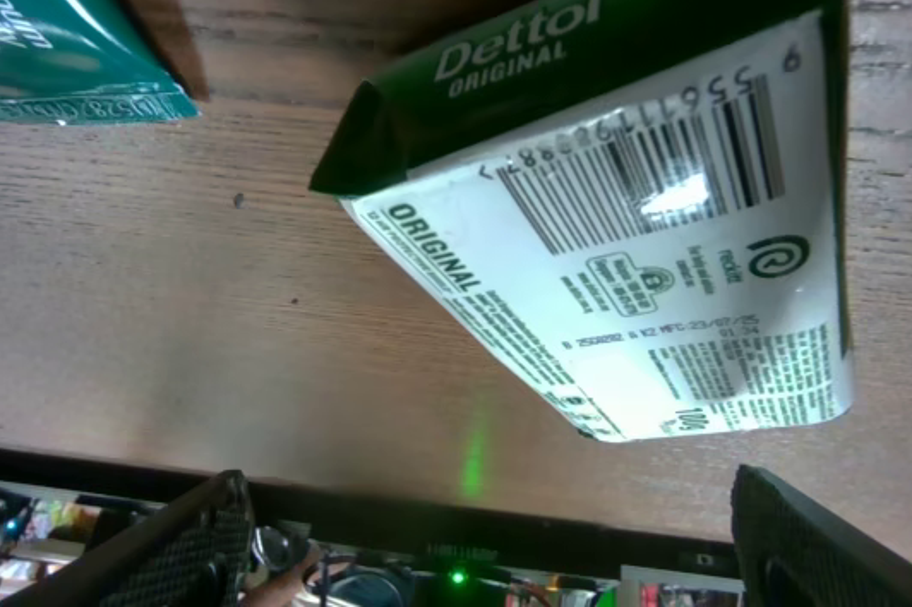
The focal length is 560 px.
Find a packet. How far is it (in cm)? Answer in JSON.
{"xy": [655, 247], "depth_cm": 6.4}
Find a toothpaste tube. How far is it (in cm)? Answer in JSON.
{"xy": [38, 52], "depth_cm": 7.5}
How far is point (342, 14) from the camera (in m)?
0.074
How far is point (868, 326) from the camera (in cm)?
12.1
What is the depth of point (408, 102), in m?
0.066
